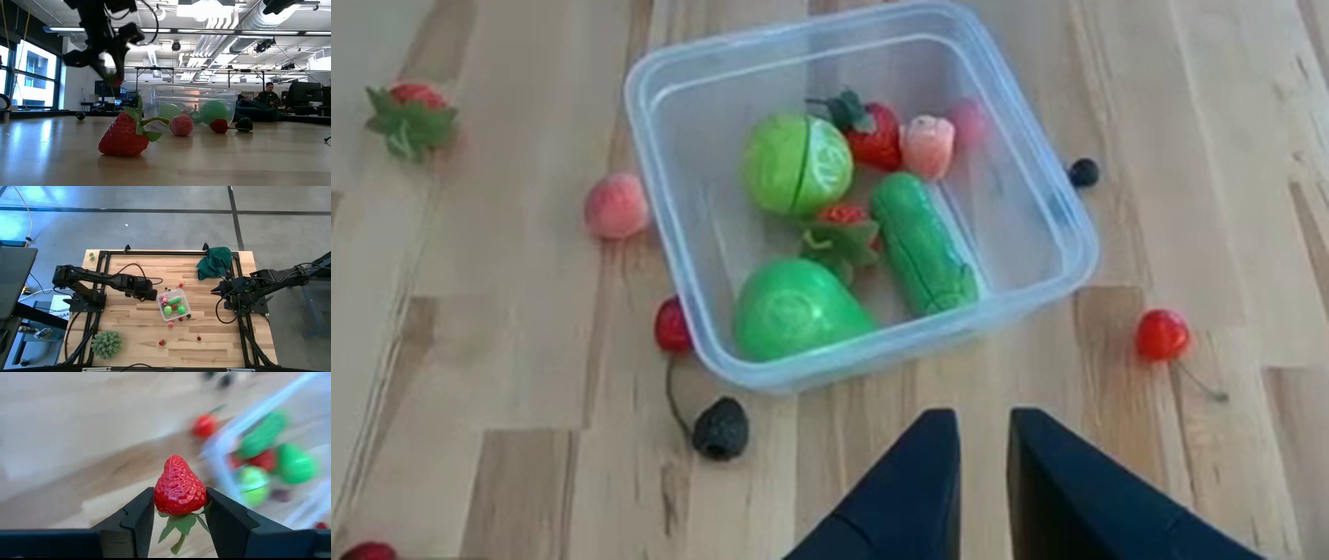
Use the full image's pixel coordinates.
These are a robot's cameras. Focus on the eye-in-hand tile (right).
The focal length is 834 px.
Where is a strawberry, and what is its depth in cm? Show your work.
Location: (406, 116)
Endpoints: (413, 85), (413, 162)
Apparent size = 162 - 85 = 77 px
Actual size: about 3.7 cm
Depth = focal length * actual size / apparent size = 834 * 3.7 / 77 = 40.1 cm
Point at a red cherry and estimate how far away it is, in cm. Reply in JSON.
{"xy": [1164, 333], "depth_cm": 39.1}
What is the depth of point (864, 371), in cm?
38.2
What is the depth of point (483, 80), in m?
0.432
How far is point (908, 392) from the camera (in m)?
0.380
